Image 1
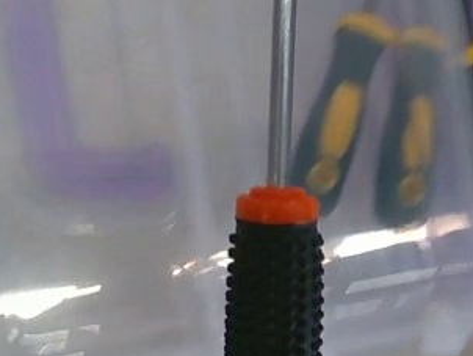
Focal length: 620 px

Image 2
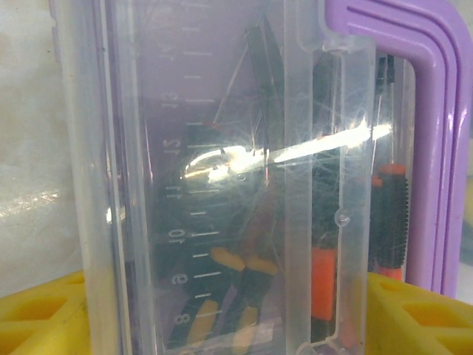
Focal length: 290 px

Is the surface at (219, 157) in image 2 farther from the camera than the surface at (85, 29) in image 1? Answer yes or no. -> No
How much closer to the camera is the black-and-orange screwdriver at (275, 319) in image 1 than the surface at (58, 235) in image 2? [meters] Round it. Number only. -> 0.09
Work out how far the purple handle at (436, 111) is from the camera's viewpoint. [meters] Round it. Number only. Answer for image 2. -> 0.09
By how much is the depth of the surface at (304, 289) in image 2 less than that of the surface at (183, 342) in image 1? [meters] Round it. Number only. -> 0.16
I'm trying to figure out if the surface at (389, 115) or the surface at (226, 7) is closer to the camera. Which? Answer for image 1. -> surface at (389, 115)
